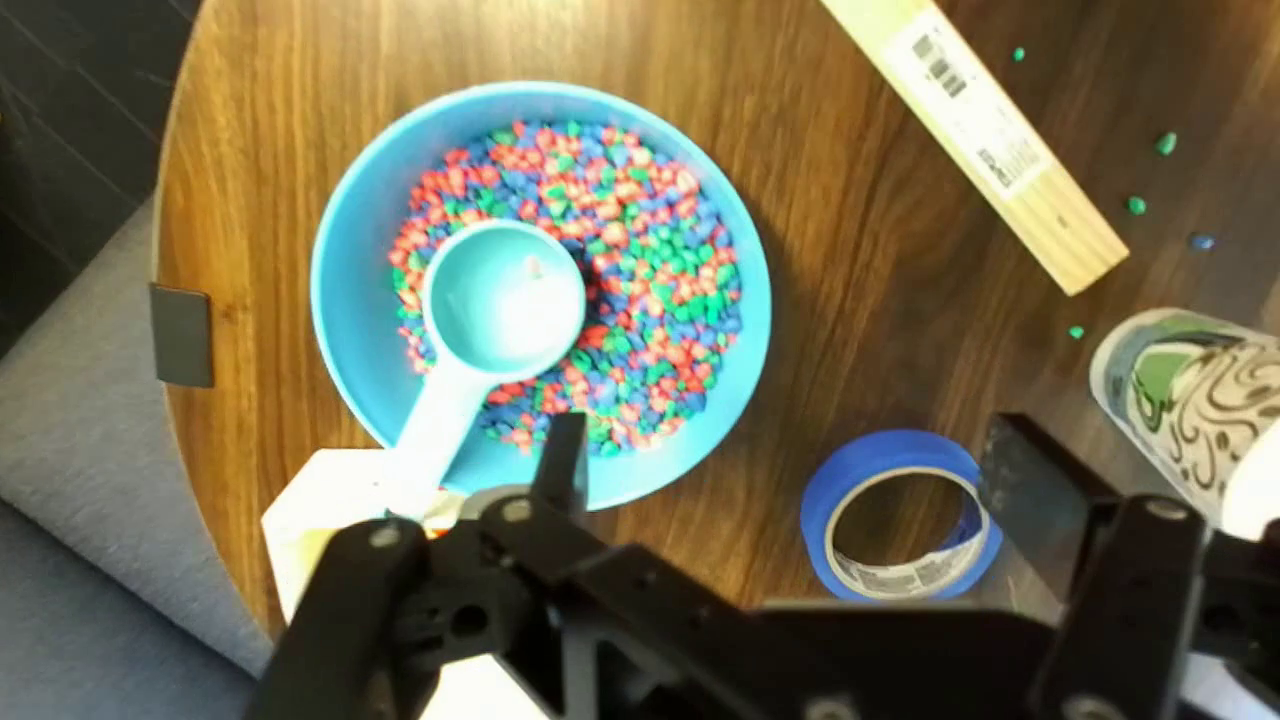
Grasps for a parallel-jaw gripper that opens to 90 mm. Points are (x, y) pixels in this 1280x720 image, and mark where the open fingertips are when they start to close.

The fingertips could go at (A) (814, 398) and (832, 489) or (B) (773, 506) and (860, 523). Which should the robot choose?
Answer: B

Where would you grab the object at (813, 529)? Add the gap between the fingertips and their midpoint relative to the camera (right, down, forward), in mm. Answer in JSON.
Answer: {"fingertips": [[789, 556], [849, 530]], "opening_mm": 35, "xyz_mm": [94, 98, 396]}

